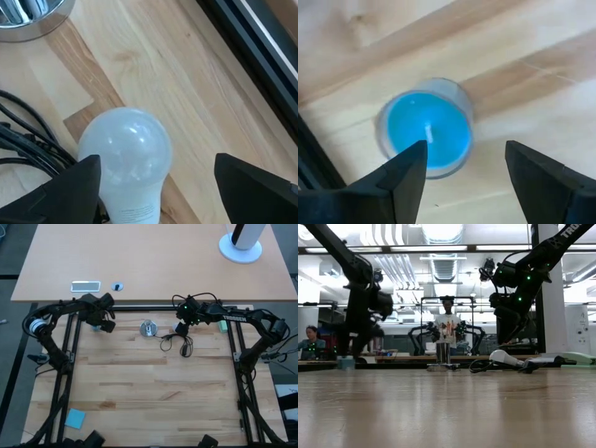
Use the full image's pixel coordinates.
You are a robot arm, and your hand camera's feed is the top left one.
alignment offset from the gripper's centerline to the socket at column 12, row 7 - Left by 102 millimeters, up by 69 millimeters
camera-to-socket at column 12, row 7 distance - 175 millimeters
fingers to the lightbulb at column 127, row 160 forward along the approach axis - 23 millimeters
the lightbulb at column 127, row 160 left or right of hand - Left
